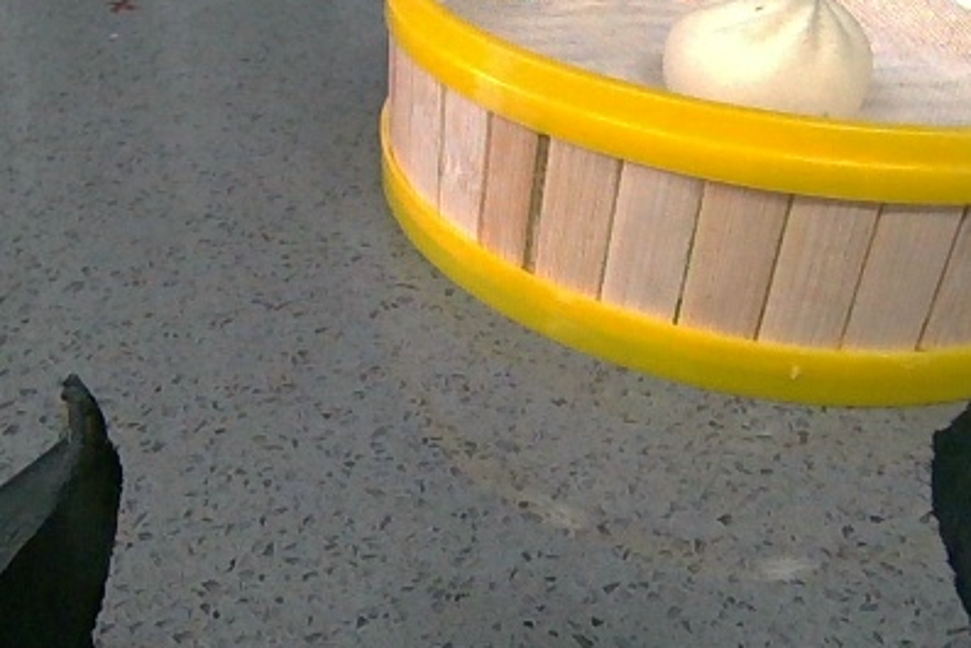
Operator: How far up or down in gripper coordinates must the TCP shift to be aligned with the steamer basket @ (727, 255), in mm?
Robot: You'd move 35mm down.
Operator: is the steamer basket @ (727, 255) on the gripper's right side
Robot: yep
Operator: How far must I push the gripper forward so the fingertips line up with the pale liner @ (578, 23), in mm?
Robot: The pale liner @ (578, 23) is 269mm ahead.
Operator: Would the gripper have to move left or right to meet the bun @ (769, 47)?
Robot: From what I can see, right.
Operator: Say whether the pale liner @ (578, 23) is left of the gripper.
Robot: nope
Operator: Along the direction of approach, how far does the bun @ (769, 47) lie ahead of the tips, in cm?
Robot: About 18.1cm, forward only.
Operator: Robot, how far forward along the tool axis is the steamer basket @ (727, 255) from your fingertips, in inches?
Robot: That'd be 4.0in.
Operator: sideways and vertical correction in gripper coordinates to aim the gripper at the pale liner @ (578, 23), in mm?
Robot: It's 45mm right and 34mm down in the gripper's frame.
